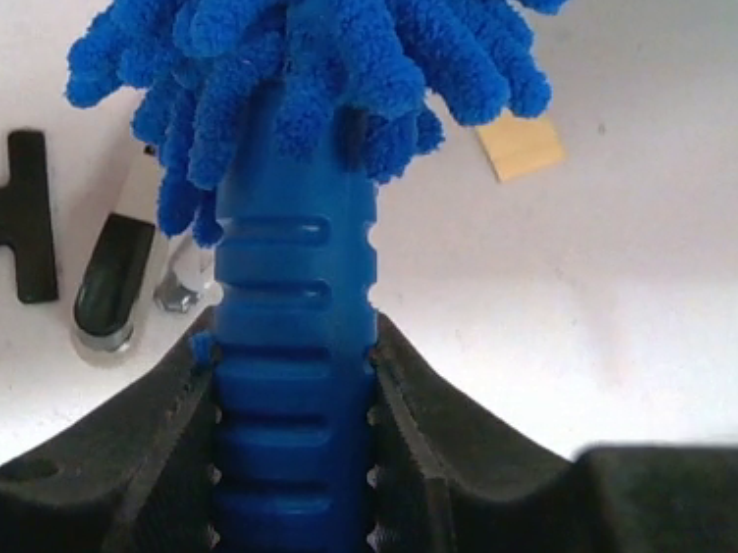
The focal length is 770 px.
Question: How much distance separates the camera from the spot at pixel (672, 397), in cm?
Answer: 48.7

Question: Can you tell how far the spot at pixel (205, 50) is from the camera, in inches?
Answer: 3.8

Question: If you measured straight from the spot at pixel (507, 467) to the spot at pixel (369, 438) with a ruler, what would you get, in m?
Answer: 0.038

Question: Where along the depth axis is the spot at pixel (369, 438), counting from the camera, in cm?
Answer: 11.3

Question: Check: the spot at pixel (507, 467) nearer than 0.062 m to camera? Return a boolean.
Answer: false

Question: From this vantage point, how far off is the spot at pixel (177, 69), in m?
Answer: 0.111

